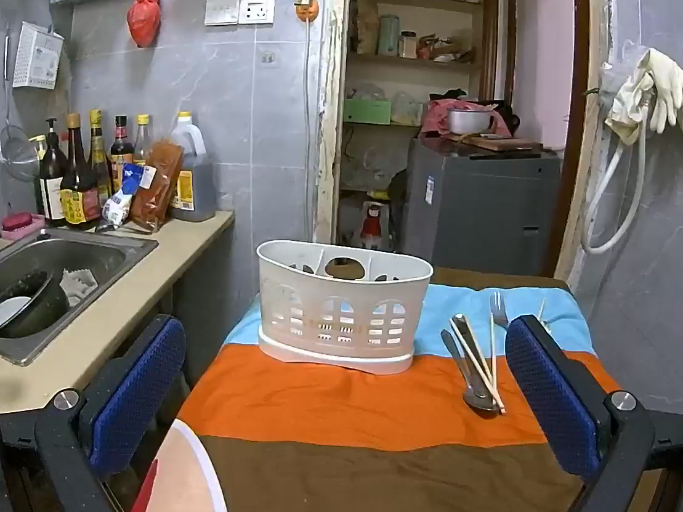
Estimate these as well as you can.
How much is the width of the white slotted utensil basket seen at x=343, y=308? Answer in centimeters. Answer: Somewhere near 17.6 centimeters.
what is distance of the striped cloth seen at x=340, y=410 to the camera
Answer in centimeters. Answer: Around 34.5 centimeters.
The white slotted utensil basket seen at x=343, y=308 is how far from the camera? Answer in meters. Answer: About 0.378 meters from the camera.
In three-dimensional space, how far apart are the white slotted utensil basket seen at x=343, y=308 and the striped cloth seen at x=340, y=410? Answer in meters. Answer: Roughly 0.107 meters.
